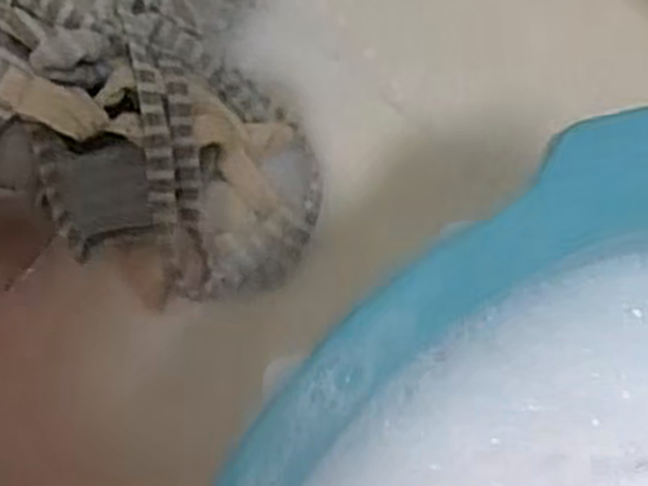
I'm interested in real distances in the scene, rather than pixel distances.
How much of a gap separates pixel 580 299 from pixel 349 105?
211 millimetres

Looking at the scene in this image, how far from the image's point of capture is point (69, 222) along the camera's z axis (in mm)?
423

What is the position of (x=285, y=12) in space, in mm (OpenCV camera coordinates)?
(-19, -114, 494)

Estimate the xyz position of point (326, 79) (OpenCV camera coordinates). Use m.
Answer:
(0.001, -0.080, 0.492)

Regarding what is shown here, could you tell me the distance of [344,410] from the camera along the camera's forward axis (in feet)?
0.899

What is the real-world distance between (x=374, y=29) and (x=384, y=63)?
19 millimetres

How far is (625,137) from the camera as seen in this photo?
301 mm

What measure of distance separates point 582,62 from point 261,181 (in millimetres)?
174

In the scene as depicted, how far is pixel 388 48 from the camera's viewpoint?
1.651 ft

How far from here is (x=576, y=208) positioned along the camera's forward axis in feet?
0.992

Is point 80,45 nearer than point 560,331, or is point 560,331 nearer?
point 560,331

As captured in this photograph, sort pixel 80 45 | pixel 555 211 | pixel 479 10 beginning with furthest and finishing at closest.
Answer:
1. pixel 479 10
2. pixel 80 45
3. pixel 555 211

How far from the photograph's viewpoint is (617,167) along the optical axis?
30.2 cm

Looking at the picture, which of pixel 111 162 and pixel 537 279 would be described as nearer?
pixel 537 279

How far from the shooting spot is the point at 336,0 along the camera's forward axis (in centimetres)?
50.3

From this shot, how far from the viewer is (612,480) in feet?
1.032

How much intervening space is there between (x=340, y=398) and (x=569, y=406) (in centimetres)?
8.1

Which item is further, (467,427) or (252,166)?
(252,166)

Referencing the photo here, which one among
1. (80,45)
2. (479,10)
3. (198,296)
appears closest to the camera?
(80,45)

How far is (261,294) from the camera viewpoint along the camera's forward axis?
0.467 meters

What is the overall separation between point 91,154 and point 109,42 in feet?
0.159

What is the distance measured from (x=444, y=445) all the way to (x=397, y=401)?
0.021m

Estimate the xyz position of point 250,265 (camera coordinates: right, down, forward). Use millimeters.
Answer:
(-34, 10, 464)
